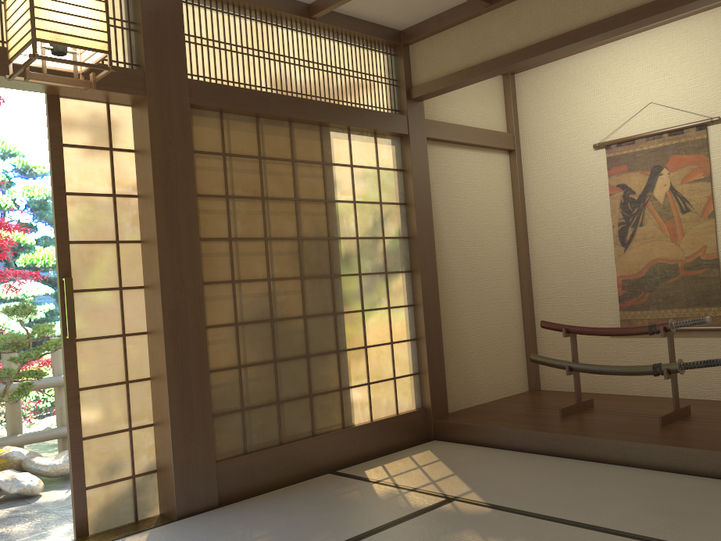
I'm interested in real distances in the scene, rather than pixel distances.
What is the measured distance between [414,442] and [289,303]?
56.8 inches

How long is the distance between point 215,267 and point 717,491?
2.86m

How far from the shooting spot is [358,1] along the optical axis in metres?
4.52

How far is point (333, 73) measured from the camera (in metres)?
4.73

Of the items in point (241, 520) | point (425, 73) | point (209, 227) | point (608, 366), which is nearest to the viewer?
point (241, 520)

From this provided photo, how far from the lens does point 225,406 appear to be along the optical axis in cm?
396

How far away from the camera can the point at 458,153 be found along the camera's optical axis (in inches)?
219

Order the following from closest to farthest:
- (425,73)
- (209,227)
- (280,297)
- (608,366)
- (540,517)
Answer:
(540,517), (209,227), (280,297), (608,366), (425,73)

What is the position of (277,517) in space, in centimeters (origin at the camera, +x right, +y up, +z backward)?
(-42, -125, -351)

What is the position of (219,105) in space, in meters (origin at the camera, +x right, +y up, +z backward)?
(-0.81, 0.95, -3.99)

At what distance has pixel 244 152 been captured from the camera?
13.7ft

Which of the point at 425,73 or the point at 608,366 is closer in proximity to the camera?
the point at 608,366

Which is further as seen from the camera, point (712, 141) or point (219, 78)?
point (712, 141)

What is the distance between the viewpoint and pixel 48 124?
3.50 metres

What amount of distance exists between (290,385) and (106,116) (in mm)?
1885

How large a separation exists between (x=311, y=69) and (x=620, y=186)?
2573mm

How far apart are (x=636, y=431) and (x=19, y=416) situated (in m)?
4.73

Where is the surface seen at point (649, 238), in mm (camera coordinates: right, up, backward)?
(2188, 239, -5236)

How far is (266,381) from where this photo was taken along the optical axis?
13.7ft

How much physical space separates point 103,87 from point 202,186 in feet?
2.46

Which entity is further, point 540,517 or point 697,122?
point 697,122

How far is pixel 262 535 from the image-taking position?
3.25 m

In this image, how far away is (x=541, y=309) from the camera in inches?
235
